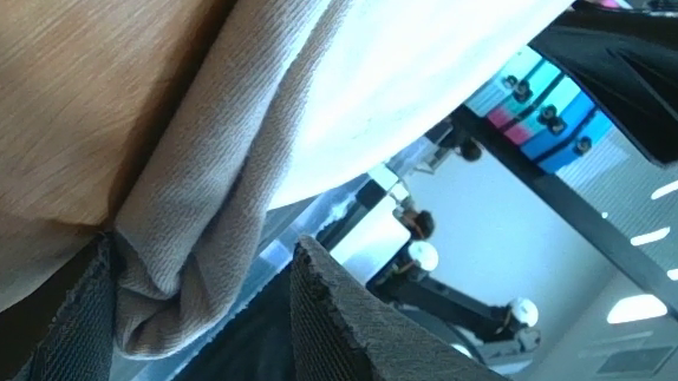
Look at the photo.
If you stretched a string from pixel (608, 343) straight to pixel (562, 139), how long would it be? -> around 1.05 m
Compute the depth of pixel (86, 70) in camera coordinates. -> around 0.08 m
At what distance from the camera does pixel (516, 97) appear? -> around 4.17 m
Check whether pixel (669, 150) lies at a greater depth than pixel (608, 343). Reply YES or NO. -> NO
